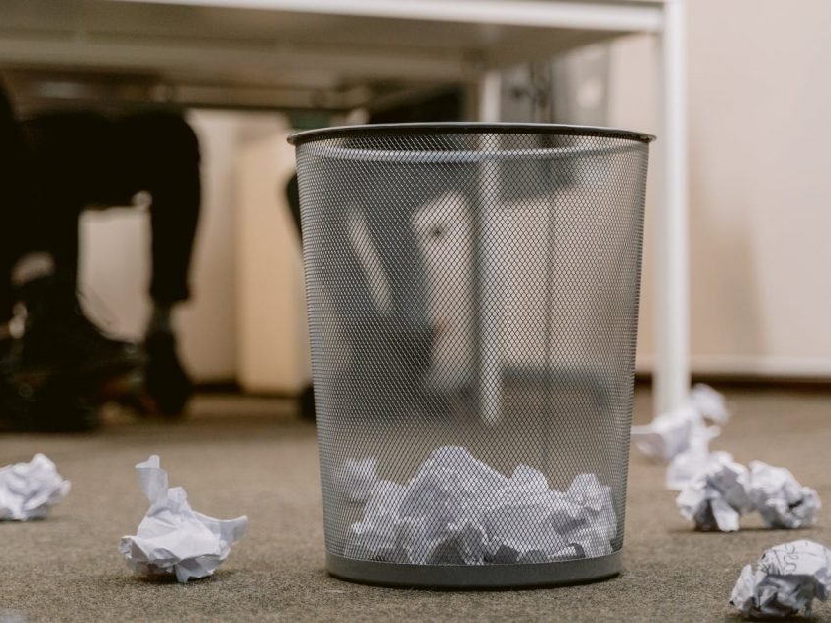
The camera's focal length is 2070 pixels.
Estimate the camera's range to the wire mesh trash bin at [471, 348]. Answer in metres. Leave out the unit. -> 1.57
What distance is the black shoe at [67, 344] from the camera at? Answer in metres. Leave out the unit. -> 2.75
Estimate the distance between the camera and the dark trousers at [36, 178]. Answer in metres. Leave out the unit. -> 2.91
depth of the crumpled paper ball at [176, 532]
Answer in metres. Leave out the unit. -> 1.63
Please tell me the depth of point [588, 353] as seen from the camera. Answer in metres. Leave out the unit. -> 1.61
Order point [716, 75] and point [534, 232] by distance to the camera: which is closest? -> point [534, 232]
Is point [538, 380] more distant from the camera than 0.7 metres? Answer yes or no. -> yes
